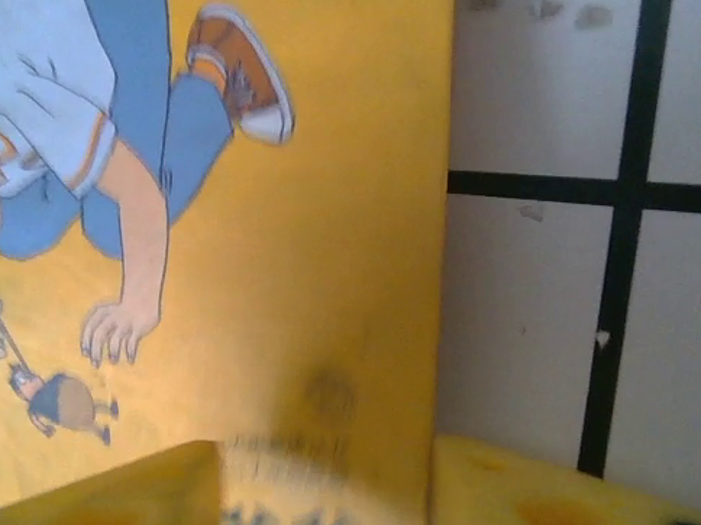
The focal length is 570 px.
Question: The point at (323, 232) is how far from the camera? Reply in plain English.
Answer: Measured from the camera, the point at (323, 232) is 90 millimetres away.

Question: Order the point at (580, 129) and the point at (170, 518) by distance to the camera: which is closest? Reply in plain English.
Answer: Looking at the point at (580, 129) and the point at (170, 518), the camera sits closer to the point at (170, 518).

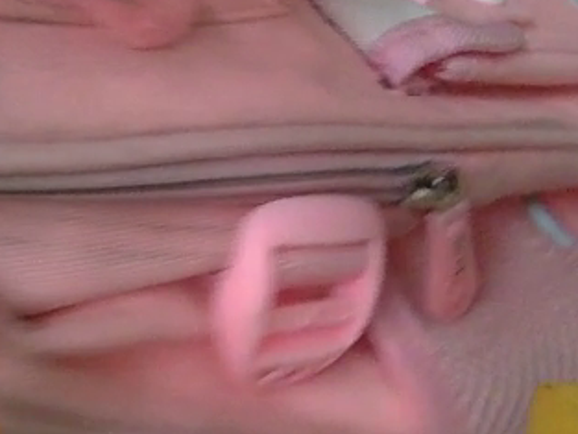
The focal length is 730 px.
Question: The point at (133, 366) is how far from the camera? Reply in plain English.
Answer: Measured from the camera, the point at (133, 366) is 124 millimetres away.

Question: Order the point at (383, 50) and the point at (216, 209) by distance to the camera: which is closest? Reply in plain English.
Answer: Looking at the point at (383, 50) and the point at (216, 209), the camera sits closer to the point at (216, 209).

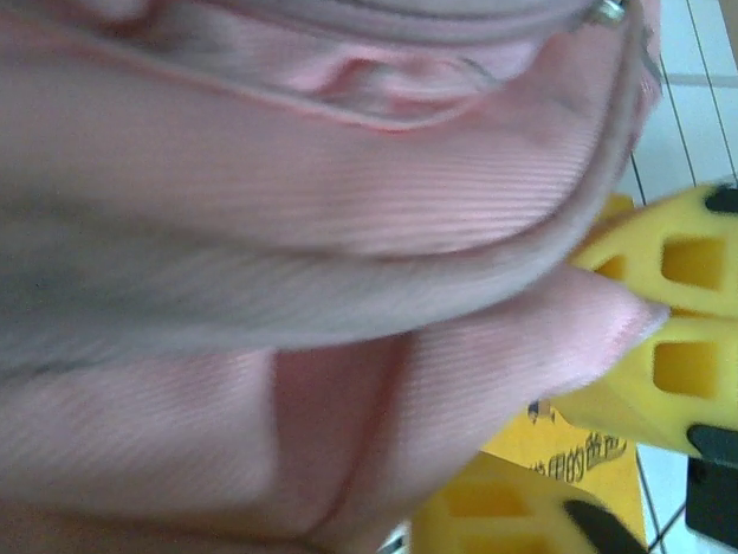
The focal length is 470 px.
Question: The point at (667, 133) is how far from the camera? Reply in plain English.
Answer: Measured from the camera, the point at (667, 133) is 386 millimetres away.

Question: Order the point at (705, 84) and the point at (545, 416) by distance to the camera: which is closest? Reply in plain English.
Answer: Looking at the point at (705, 84) and the point at (545, 416), the camera sits closer to the point at (545, 416).

